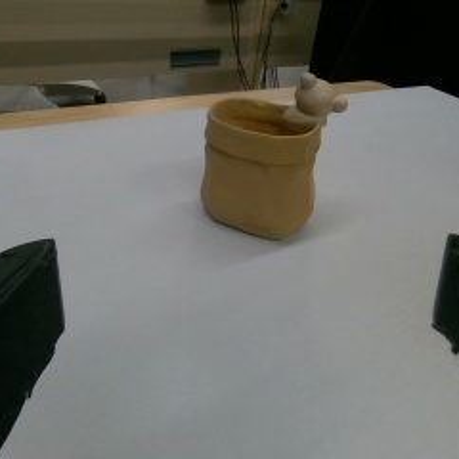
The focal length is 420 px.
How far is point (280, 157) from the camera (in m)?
0.257
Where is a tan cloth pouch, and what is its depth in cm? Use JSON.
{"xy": [262, 148], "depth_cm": 25.5}
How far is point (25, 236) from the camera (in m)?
0.275
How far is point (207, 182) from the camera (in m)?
0.293
